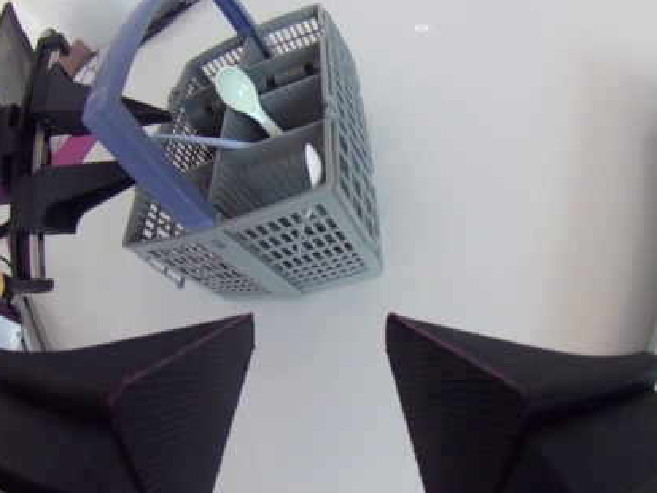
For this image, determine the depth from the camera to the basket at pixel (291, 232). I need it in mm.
197 millimeters.
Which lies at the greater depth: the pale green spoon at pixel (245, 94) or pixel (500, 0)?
Pixel (500, 0).
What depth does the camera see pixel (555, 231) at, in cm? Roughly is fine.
23 centimeters.
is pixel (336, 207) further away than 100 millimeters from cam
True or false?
True.
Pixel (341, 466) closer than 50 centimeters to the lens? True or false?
True.
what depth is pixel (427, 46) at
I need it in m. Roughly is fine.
0.37 meters.
